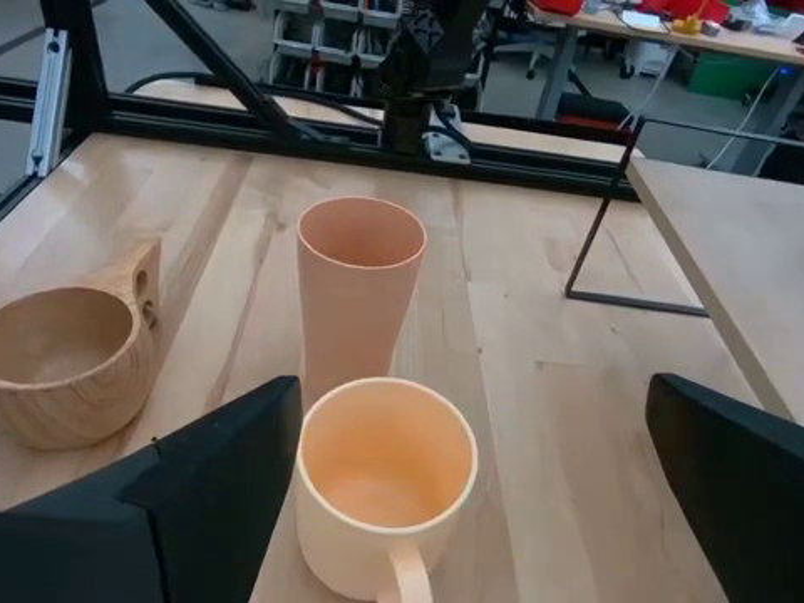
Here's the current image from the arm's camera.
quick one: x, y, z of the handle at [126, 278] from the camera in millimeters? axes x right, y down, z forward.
(-193, -17, 351)
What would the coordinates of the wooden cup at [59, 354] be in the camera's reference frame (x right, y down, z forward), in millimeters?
(-237, 32, 350)
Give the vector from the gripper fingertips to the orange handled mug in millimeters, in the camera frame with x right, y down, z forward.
(-30, 72, 206)
